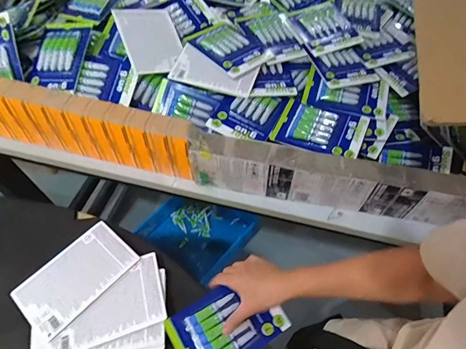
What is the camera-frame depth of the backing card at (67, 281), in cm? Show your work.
Edges: (27, 321), (124, 241)
True size parallel to the image plane ~ 20.5 cm
Size in pixels = sqrt((124 - 27)**2 + (321 - 241)**2) = 126 px
Focal length ~ 320 px
Distance = focal length * true size / size in pixels = 320 * 20.5 / 126 = 52.1 cm
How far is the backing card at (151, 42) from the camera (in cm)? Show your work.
Edges: (112, 10), (167, 73)
True size parallel to the image plane ~ 17.6 cm
Size in pixels = sqrt((167 - 112)**2 + (73 - 10)**2) = 84 px
Distance = focal length * true size / size in pixels = 320 * 17.6 / 84 = 67.0 cm
